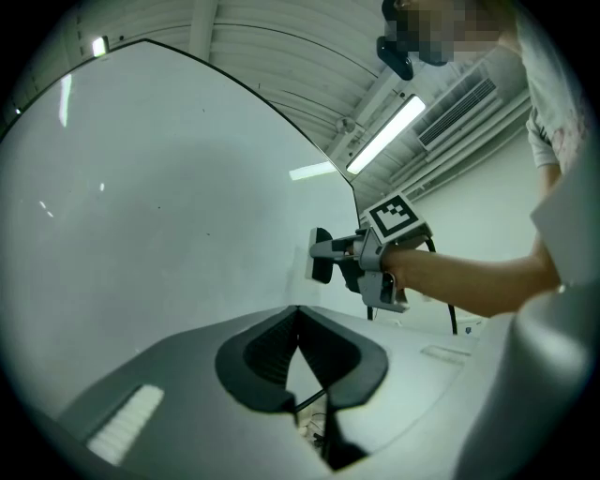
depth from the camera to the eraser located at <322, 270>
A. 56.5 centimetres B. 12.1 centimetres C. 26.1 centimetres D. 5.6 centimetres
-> C
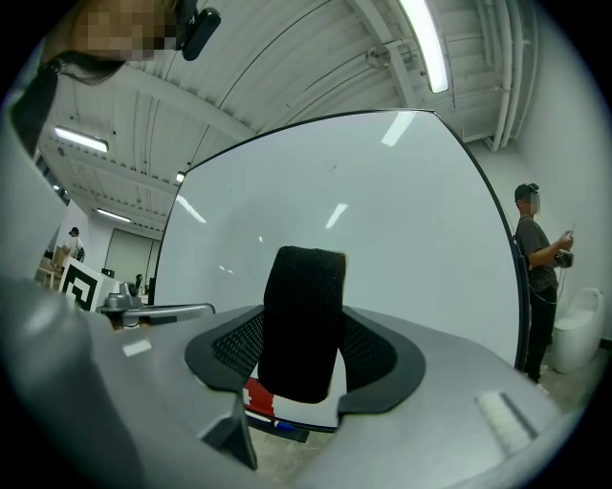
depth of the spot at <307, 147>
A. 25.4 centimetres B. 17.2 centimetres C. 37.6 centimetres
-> C
